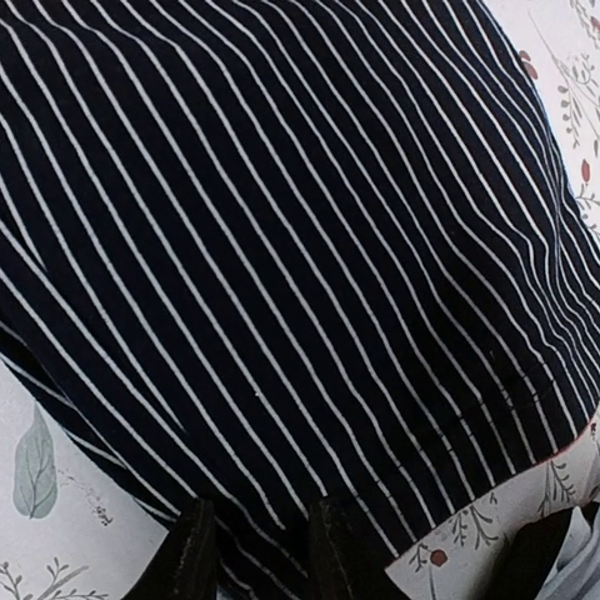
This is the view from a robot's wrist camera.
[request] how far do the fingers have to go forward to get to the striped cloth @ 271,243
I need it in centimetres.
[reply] 2.9 cm from the fingertips.
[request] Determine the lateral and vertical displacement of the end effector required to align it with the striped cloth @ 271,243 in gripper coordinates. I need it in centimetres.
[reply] Move the gripper 0.2 cm to the right and 5.7 cm up.
